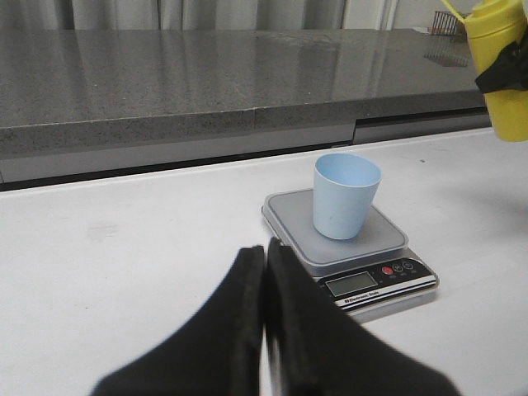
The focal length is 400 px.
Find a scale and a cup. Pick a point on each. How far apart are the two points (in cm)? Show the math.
Scale: pixel (374, 278), depth ~ 44.9 cm
Cup: pixel (345, 208), depth ~ 44.5 cm
Offset across the image ~ 8.4 cm
Depth offset = 44.9 - 44.5 = 0.4 cm
Distance = sqrt(offset across the image**2 + depth offset**2) = sqrt(8.4**2 + 0.4**2) = 8.4 cm
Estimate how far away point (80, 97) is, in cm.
63.0
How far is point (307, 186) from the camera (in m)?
0.641
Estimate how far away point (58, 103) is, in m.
0.604
